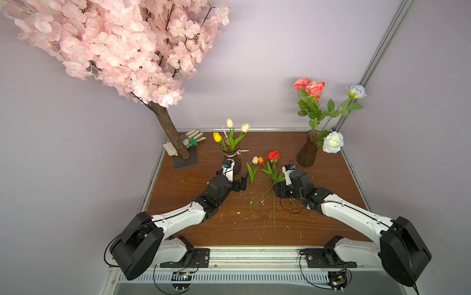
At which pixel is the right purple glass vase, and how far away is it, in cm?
(306, 155), 97.8 cm
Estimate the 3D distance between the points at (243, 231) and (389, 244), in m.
0.559
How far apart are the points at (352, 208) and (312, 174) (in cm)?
50.9
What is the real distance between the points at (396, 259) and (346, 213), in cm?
13.7
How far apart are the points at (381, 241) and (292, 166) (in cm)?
38.6
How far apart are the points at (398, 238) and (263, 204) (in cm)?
53.0
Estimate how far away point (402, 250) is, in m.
0.412
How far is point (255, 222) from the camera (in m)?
0.848
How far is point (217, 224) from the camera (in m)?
0.849
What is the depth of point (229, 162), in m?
0.712
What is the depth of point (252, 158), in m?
1.060
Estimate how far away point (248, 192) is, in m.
0.945
